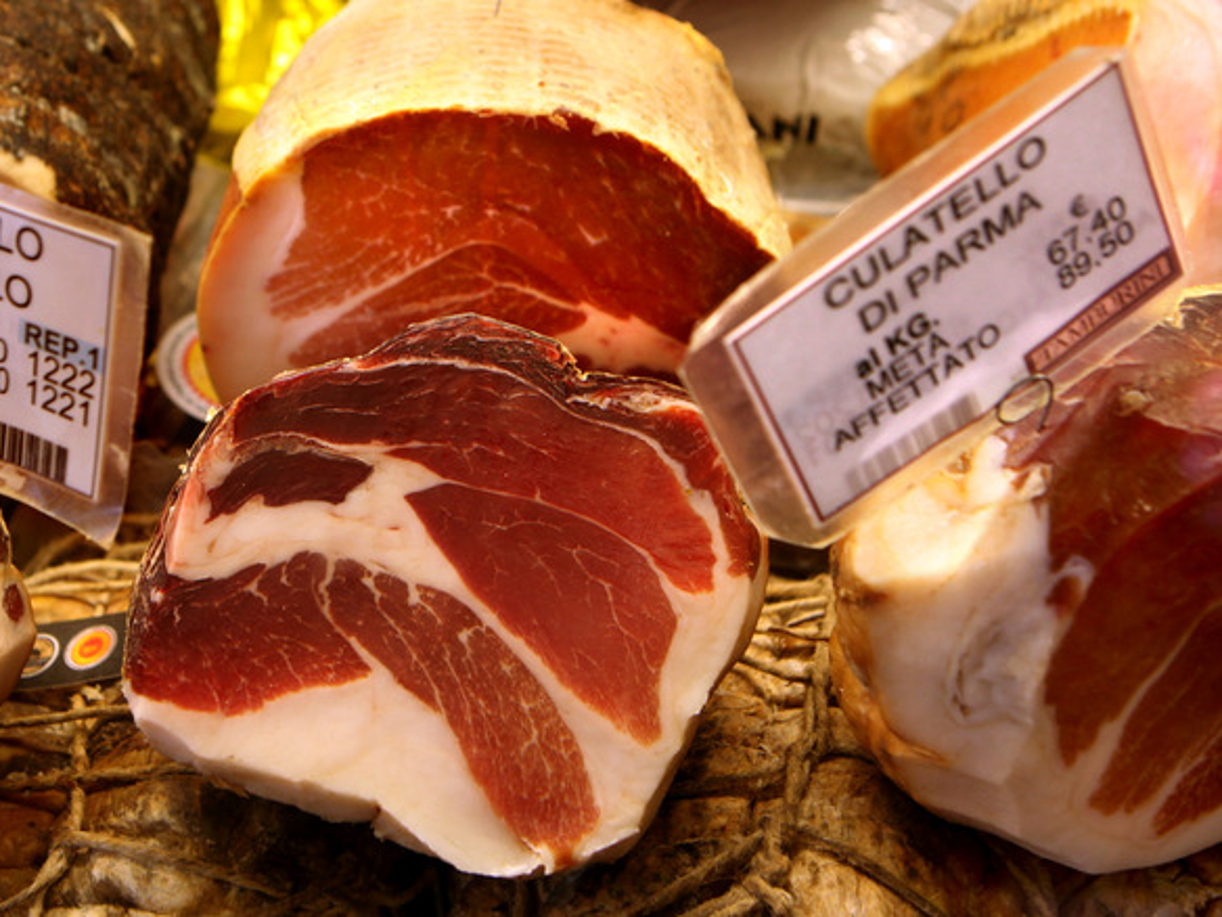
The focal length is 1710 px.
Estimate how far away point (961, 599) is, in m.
0.356
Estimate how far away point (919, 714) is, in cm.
36.6
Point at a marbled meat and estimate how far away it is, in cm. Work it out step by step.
Location: (446, 593)
Endpoints: (132, 618), (760, 574)
Apparent span = sqrt((760 - 132)**2 + (618 - 574)**2) = 630 px
Actual span ~ 14.8 cm
Distance = focal length * actual span / apparent span = 1710 * 14.8 / 630 = 40.2 cm
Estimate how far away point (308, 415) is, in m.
0.407
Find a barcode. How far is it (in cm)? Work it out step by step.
Location: (913, 444)
Endpoints: (850, 486), (976, 403)
Apparent span = sqrt((976 - 850)**2 + (486 - 403)**2) = 151 px
Actual span ~ 3.1 cm
Distance = focal length * actual span / apparent span = 1710 * 3.1 / 151 = 35.1 cm
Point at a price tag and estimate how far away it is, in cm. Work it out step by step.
Location: (942, 302)
Endpoints: (737, 470), (1147, 135)
Apparent span = sqrt((1147 - 737)**2 + (470 - 135)**2) = 529 px
Actual span ~ 10.5 cm
Distance = focal length * actual span / apparent span = 1710 * 10.5 / 529 = 33.9 cm
